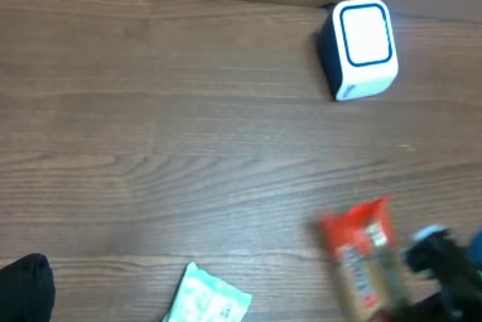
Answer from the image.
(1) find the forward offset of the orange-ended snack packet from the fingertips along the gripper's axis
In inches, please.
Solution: About 11.3in
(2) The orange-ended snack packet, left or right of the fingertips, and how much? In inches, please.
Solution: 4.8in to the right
